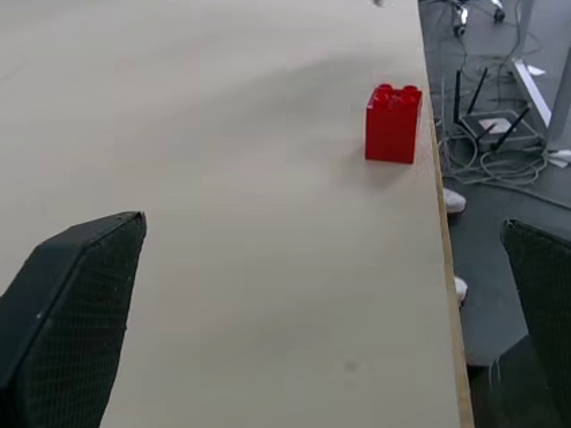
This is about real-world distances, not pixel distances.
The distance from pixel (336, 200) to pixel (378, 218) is 0.030 metres.
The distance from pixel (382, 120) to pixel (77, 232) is 0.274 metres.
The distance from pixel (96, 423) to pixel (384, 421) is 0.145 metres.
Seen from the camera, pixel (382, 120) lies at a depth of 0.336 metres.
